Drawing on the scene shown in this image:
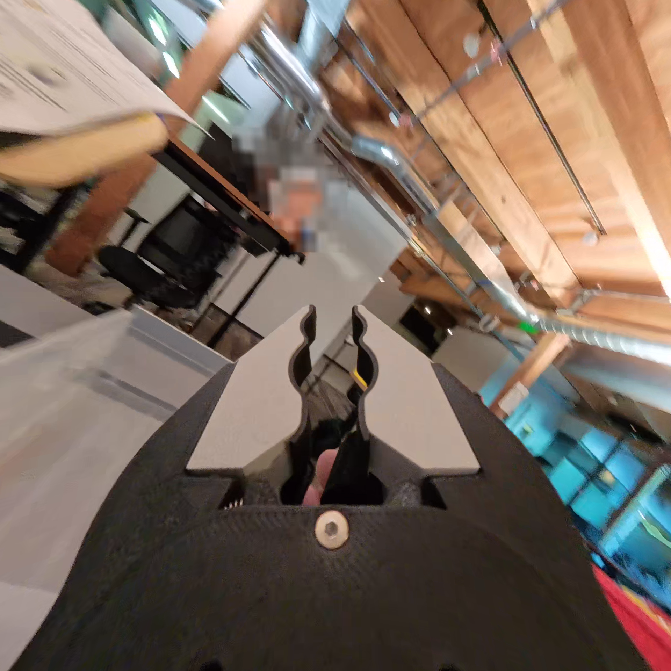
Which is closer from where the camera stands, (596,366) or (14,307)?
(14,307)

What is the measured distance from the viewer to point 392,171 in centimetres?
308.5

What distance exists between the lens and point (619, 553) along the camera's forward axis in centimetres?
459.7

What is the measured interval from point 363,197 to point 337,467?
4.970m

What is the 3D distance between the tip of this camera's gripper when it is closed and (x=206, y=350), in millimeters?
299

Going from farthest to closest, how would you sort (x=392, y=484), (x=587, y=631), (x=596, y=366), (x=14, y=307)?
1. (x=596, y=366)
2. (x=14, y=307)
3. (x=392, y=484)
4. (x=587, y=631)

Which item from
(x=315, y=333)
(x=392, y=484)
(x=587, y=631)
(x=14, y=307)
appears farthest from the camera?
(x=14, y=307)

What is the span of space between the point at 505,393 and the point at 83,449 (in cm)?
454.5

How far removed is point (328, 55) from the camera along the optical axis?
9.732 ft

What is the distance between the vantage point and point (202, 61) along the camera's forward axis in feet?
6.796

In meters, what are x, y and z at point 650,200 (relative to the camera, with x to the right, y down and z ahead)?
(2.317, -0.992, 2.069)

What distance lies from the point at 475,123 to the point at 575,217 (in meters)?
1.470

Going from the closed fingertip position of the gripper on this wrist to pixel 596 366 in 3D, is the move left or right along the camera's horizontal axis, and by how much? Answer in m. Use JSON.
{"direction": "right", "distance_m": 3.222}

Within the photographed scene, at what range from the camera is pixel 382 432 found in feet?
0.234

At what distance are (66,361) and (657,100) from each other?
3244mm

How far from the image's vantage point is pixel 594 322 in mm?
3258

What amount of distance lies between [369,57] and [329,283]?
9.034ft

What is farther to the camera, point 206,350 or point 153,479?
point 206,350

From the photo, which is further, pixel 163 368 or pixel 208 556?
pixel 163 368

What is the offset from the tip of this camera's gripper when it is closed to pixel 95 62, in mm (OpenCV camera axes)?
(-326, -357, 230)

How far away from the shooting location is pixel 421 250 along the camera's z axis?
4876 mm

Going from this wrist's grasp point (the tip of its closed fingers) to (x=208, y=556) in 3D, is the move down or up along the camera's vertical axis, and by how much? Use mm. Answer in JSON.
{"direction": "down", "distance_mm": 51}

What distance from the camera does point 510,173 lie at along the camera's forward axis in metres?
3.082

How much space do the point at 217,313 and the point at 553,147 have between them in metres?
4.338

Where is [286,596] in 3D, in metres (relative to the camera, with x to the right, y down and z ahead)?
(-0.007, 0.039, 0.042)

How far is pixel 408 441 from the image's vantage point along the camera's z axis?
0.227ft

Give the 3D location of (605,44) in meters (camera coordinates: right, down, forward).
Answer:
(1.577, -1.699, 1.642)
